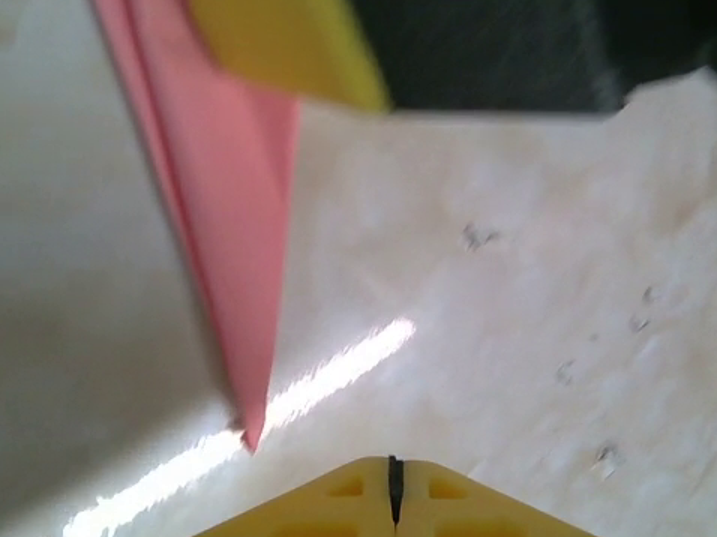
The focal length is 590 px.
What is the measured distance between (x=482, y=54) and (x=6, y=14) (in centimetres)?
7.5

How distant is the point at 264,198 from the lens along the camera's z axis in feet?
0.396

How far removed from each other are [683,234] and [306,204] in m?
0.144

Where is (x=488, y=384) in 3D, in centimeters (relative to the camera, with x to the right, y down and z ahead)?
(3.5, 3.2, 15.8)

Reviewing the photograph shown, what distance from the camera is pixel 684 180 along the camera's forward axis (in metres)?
0.195

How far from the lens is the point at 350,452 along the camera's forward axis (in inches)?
5.41

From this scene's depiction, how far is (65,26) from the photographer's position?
100mm

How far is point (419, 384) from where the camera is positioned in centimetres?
14.6

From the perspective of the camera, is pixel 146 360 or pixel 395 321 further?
pixel 395 321

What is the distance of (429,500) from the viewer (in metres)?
0.076

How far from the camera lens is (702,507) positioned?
0.227 metres

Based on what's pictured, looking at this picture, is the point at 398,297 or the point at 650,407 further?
the point at 650,407

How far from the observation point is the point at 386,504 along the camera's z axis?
75mm

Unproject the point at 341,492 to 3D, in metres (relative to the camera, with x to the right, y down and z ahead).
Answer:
(-0.002, 0.030, 0.080)

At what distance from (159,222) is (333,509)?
0.063 m

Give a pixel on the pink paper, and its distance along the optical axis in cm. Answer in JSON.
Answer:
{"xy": [222, 182], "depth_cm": 11.6}

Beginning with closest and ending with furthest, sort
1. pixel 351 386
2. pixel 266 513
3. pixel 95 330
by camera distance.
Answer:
pixel 266 513
pixel 95 330
pixel 351 386
